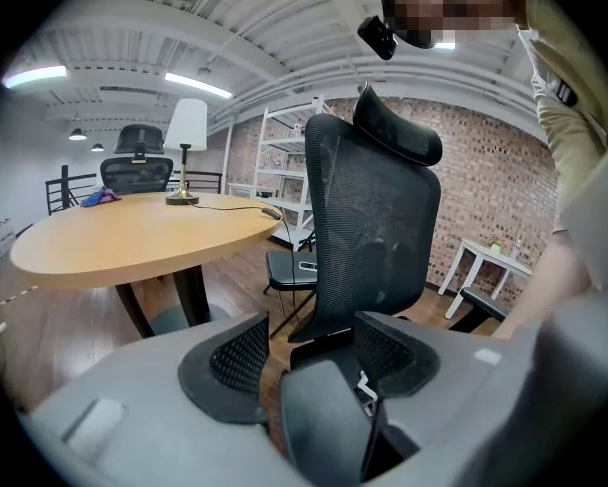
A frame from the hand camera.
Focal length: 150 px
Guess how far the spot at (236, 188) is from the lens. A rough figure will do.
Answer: 266 centimeters.
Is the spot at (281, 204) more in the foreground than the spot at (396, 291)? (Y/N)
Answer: N.
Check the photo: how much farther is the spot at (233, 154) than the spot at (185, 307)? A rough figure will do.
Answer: 299 centimeters.
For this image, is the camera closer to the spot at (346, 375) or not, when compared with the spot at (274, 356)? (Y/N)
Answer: Y.
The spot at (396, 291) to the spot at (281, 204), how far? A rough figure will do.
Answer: 176 centimeters.
